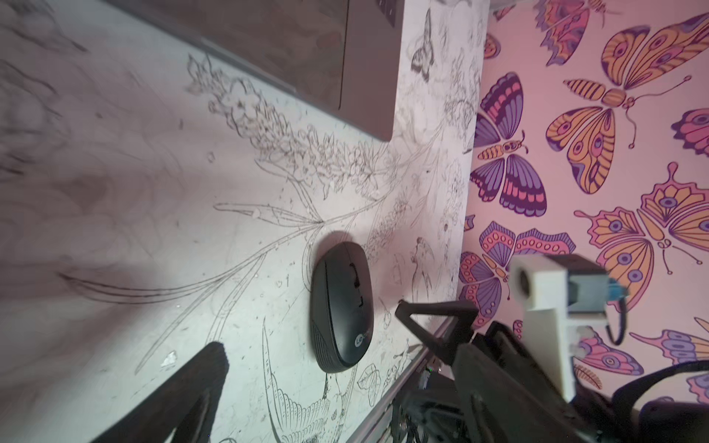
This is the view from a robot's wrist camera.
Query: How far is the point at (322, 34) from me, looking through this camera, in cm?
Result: 15.8
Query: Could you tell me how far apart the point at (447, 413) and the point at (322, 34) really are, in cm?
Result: 23.8
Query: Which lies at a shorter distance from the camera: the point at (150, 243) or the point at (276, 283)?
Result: point at (150, 243)
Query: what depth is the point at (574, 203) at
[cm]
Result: 52.7
